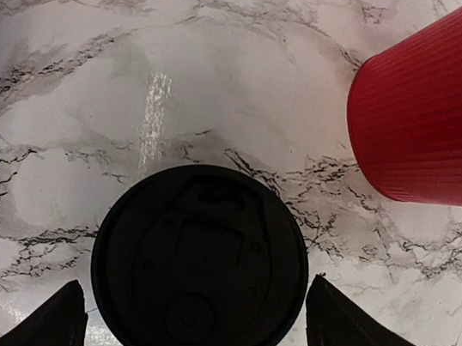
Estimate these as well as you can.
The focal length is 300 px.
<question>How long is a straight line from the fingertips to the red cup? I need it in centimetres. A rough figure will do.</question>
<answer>Approx. 13 centimetres</answer>
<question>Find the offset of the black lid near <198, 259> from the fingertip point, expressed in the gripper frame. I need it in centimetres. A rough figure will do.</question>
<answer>0 centimetres to the right, 1 centimetre up and 1 centimetre forward</answer>
